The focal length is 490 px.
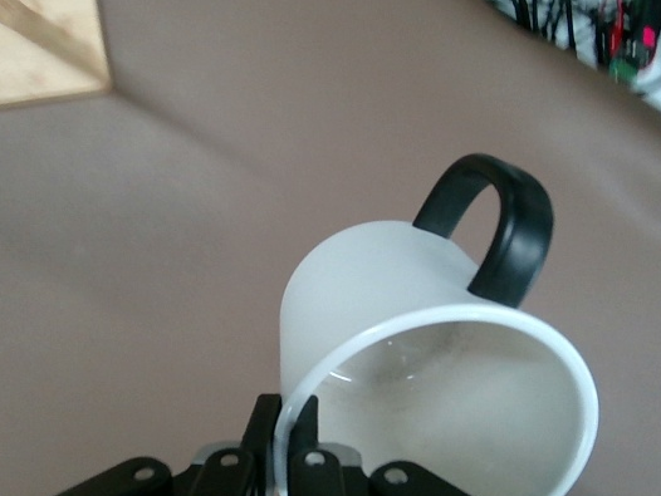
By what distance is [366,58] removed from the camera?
19.25 inches

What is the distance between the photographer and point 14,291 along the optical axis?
438 mm

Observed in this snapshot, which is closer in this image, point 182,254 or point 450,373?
point 450,373

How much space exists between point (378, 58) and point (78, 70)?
0.941 feet

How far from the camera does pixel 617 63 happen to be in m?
0.515

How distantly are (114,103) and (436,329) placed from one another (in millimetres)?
388

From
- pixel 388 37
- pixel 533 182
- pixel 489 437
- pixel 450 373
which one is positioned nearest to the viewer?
pixel 533 182

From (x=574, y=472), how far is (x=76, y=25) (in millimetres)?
510

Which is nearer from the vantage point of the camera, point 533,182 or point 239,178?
point 533,182

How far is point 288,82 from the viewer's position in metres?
0.478

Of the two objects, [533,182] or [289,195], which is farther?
[289,195]

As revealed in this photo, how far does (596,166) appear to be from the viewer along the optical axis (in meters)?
0.516

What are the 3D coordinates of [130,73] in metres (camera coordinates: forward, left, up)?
(0.459, 0.191, 0.166)

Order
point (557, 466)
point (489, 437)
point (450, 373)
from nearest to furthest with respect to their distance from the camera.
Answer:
point (557, 466) → point (489, 437) → point (450, 373)

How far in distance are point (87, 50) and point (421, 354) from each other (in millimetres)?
419

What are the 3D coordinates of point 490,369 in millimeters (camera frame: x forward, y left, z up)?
(192, -63, -48)

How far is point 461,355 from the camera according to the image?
20.9 centimetres

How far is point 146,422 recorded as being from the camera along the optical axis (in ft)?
1.470

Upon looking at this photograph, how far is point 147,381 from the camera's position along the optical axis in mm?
450

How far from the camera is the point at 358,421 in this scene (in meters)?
0.207

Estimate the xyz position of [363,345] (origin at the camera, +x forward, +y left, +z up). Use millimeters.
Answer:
(129, -9, -26)

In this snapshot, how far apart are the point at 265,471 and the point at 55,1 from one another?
487mm

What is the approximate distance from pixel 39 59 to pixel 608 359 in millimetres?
633
